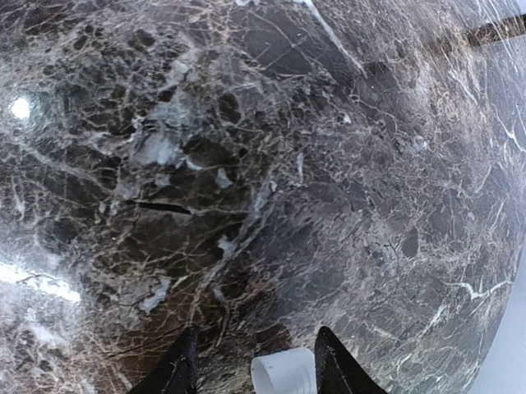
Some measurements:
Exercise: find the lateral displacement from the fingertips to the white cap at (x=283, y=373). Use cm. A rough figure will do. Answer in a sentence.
Seen from the wrist camera, the white cap at (x=283, y=373) is offset from the fingertips by 1 cm right.
